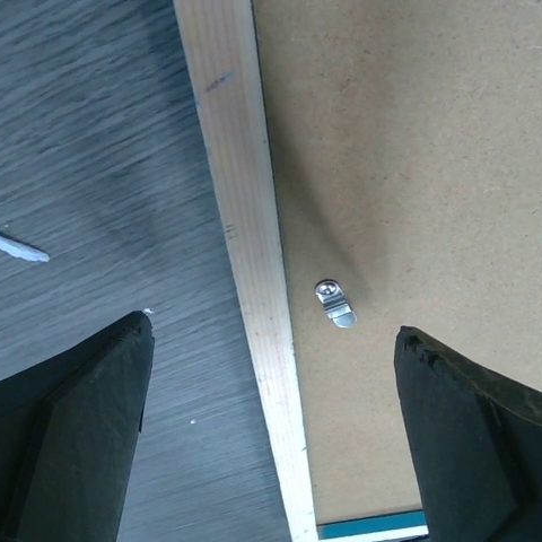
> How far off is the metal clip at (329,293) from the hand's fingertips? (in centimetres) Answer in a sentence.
From the end effector fingertips to the metal clip at (329,293) it is 2.9 cm.
